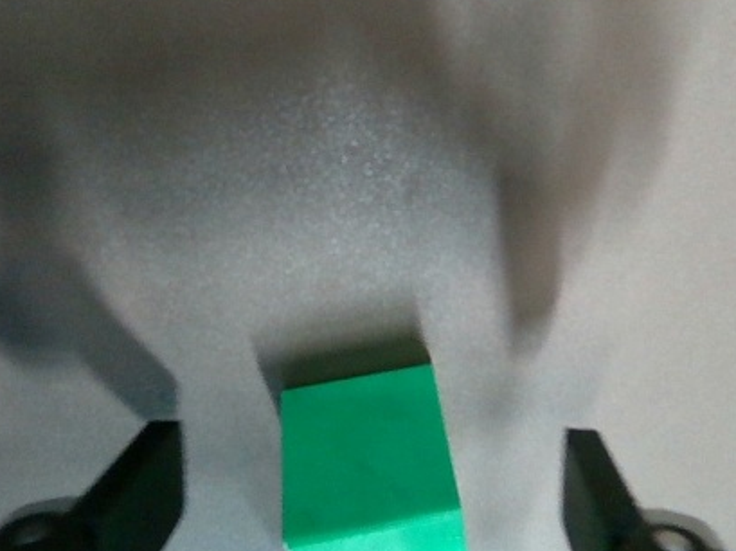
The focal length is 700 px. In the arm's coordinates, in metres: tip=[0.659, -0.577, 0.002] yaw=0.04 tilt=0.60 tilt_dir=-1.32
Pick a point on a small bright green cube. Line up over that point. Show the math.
Small bright green cube: pixel (373, 526)
Where the gripper would land: (372, 474)
Offset right in the picture ≈ -0.001 m
Offset up in the picture ≈ 0.025 m (measured in the arm's xy plane; from this camera angle, the point appears below the landing spot)
Picture right, in the arm's axes = (cos(yaw), sin(yaw)) = (cos(0.04), sin(0.04)) = (0.999, 0.040)
Picture up, in the arm's axes = (-sin(yaw), cos(yaw)) = (-0.040, 0.999)
Move = offset right × picture right + offset up × picture up = -0.001 × (0.999, 0.040) + 0.025 × (-0.040, 0.999) = (-0.002, 0.025) m
Goal = tip + move = (0.659, -0.577) + (-0.002, 0.025) = (0.657, -0.552) m
Length of the move = √((-0.002)² + 0.025²) = 0.025 m
Lined up to begin with (within 0.02 m)? 0.025 ≥ 0.02, so no
